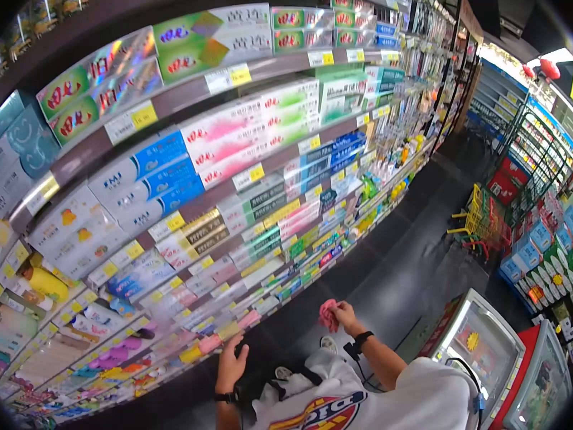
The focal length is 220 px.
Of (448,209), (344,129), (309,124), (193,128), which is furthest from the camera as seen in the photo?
(448,209)

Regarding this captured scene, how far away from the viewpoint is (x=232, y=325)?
4.111 feet

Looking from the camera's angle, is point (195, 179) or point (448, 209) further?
point (448, 209)

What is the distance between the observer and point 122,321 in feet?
1.793

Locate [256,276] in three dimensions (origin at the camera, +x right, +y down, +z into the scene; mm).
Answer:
(-144, 296, 1021)

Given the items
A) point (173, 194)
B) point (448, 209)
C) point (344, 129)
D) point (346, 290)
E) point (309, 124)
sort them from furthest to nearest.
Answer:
point (448, 209) > point (346, 290) > point (344, 129) > point (309, 124) > point (173, 194)

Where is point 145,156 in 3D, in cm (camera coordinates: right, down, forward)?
(-24.9, -10.6, 32.3)

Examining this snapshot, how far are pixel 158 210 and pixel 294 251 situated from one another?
822 millimetres

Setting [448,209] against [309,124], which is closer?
[309,124]

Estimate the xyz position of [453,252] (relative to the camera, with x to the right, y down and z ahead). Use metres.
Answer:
(1.801, 0.387, 1.835)

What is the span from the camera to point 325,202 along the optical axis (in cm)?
101.8

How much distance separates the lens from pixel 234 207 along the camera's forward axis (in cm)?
61.8

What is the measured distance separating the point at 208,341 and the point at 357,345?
1034 millimetres

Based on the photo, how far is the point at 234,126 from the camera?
1.366ft

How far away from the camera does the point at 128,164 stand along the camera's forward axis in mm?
306

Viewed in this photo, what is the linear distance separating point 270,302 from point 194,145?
1249mm

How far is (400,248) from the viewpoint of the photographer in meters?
2.079

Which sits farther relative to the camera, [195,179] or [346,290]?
[346,290]

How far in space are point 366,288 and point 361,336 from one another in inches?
55.45

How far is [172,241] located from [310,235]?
0.764m

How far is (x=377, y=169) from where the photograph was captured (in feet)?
4.848

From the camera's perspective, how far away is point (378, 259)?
6.538ft

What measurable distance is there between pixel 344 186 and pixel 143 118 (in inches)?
37.00
